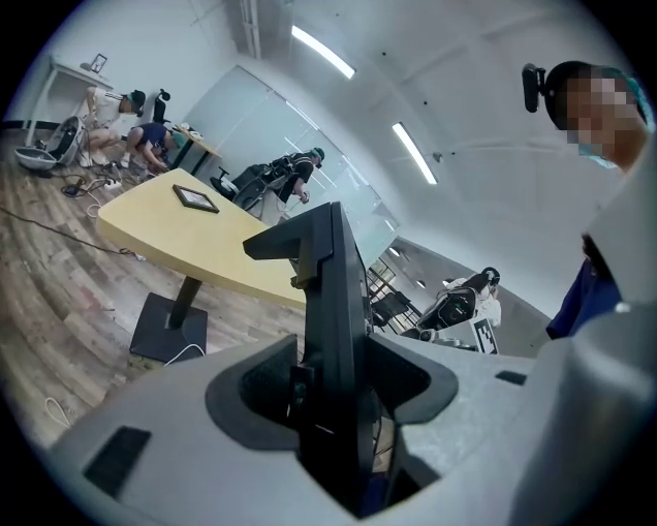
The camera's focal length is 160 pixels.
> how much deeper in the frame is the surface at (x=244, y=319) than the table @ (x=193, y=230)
Roughly 0.80 metres farther from the camera.
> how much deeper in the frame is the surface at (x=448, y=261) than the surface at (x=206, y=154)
Roughly 0.92 metres farther from the camera.
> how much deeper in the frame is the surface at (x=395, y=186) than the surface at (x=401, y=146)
Roughly 0.84 metres farther from the camera.
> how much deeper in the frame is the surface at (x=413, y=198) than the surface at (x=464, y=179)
Roughly 1.50 metres farther from the camera.
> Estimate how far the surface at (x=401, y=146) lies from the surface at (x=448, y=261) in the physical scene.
I'd say 2.65 metres.
